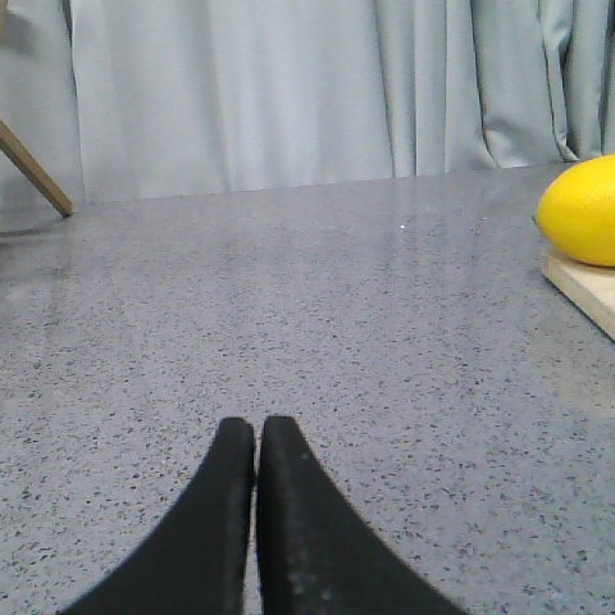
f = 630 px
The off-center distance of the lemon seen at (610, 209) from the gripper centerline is 198 millimeters right.
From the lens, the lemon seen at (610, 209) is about 351 millimeters away.
